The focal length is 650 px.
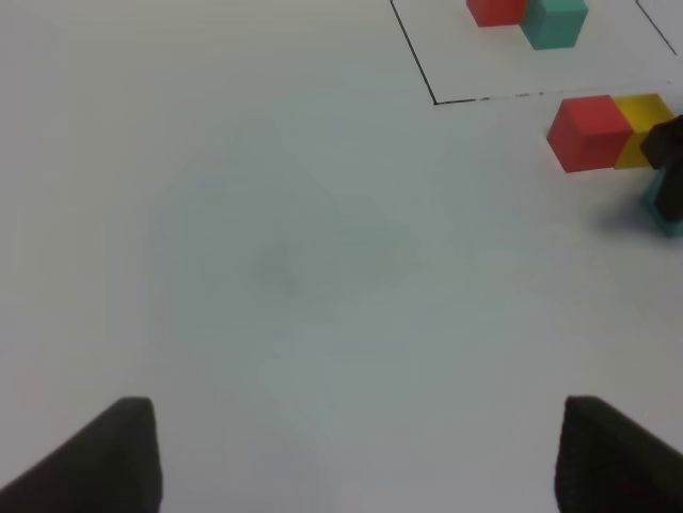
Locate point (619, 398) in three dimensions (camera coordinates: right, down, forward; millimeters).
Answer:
(165, 85, 386)

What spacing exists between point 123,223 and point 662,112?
398mm

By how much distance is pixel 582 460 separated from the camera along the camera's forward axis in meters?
0.111

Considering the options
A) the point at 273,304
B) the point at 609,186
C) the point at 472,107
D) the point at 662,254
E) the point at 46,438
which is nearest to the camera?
the point at 46,438

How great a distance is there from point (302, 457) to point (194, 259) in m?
0.154

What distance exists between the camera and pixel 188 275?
42.8 centimetres

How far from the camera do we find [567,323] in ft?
1.363

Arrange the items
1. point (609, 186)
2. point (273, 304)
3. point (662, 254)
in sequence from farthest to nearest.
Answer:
point (609, 186) > point (662, 254) > point (273, 304)

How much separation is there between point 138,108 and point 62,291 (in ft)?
0.575

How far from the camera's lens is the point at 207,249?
44.1 cm

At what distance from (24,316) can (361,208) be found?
23.1cm

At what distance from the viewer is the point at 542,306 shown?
1.386 ft

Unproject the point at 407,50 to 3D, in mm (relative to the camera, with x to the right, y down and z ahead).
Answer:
(59, -179, 578)

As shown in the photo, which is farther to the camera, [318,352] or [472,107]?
[472,107]

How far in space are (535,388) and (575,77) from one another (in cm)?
30.2

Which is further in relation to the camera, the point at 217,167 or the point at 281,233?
the point at 217,167

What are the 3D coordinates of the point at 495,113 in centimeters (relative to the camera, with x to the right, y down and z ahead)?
(12.7, -11.4, 53.2)

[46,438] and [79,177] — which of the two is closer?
[46,438]

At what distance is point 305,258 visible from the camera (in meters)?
0.439

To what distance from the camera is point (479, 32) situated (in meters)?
0.597

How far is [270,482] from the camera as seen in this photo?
0.350 metres

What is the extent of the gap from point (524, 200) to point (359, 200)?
0.121m

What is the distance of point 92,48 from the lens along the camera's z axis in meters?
0.565
